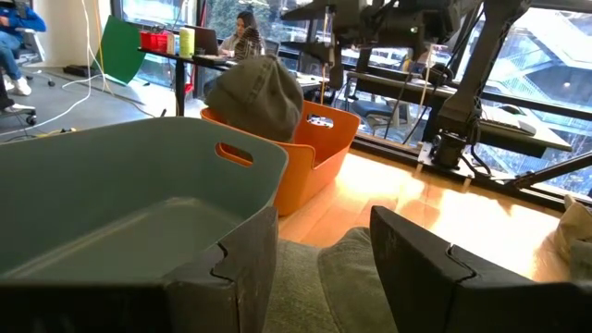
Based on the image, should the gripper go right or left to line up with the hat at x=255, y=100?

Left

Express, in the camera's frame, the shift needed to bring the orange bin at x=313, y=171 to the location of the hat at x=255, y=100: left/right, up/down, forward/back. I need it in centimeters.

Left: 8.2cm; up: 10.1cm; back: 0.2cm

